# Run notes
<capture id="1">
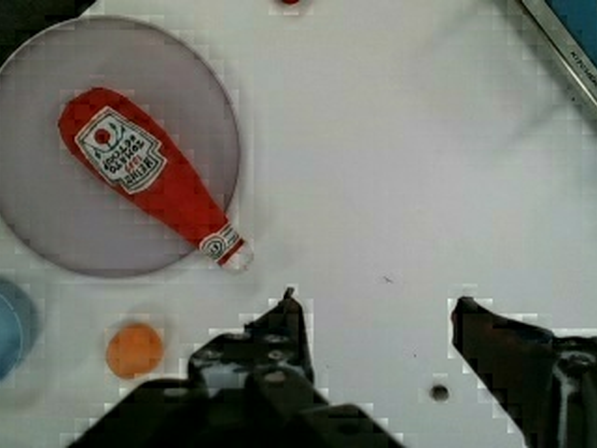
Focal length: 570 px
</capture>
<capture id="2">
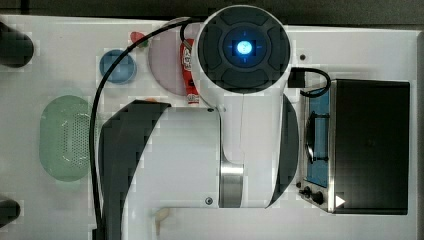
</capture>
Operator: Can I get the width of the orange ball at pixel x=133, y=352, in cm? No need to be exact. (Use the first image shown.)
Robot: 5
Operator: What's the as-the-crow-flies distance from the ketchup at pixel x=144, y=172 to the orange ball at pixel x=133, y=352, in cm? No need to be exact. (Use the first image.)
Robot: 16
